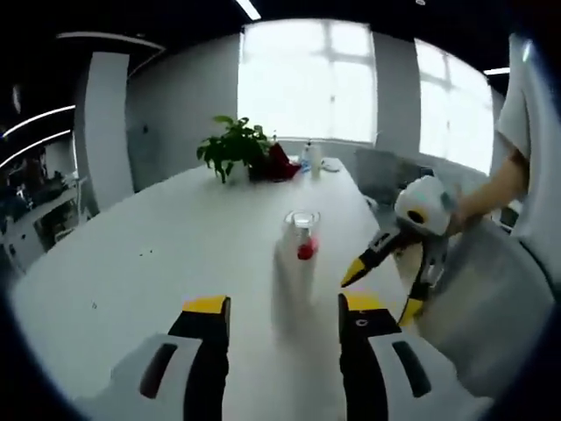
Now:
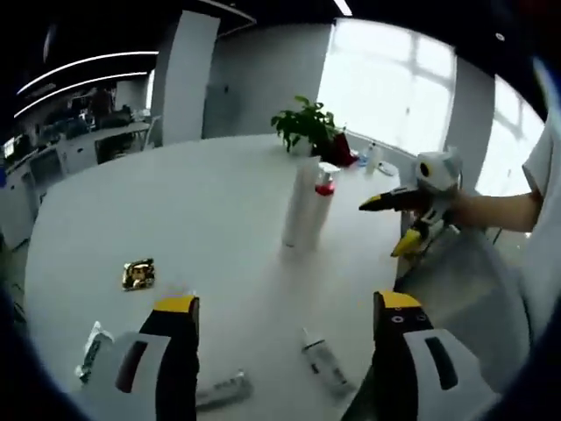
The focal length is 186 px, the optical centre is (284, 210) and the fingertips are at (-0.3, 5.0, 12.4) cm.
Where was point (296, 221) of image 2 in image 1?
[284, 300]
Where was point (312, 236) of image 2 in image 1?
[304, 305]
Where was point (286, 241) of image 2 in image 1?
[278, 326]
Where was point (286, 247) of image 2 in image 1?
[279, 331]
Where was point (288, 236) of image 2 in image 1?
[280, 320]
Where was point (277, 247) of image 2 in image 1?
[266, 332]
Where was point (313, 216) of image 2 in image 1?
[300, 286]
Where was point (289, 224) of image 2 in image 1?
[277, 306]
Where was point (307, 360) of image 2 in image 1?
out of view
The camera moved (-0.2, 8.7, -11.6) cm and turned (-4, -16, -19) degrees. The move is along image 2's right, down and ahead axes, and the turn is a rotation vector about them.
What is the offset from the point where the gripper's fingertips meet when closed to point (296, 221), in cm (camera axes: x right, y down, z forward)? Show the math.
Match in image 1: (284, 300)
Lens distortion: too large to triangulate
Estimated depth ≈ 30.3 cm
Right of the camera = (x - centre x) × depth / focal length = (296 - 284) × 30.3 / 186 = 2.0 cm
Down from the camera = (y - centre y) × depth / focal length = (221 - 210) × 30.3 / 186 = 1.8 cm
Offset = (right, down, depth) - fingertips = (2.0, 1.8, 30.3) - (-0.3, 5.0, 12.4) = (2.3, -3.2, 17.9) cm
Between the fingers? no
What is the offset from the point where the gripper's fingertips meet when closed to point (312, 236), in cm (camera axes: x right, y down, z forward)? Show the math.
Match in image 1: (304, 305)
Lens distortion: too large to triangulate
Estimated depth ≈ 37.5 cm
Right of the camera = (x - centre x) × depth / focal length = (312 - 284) × 37.5 / 186 = 5.6 cm
Down from the camera = (y - centre y) × depth / focal length = (236 - 210) × 37.5 / 186 = 5.2 cm
Offset = (right, down, depth) - fingertips = (5.6, 5.2, 37.5) - (-0.3, 5.0, 12.4) = (5.9, 0.2, 25.1) cm
Between the fingers? no
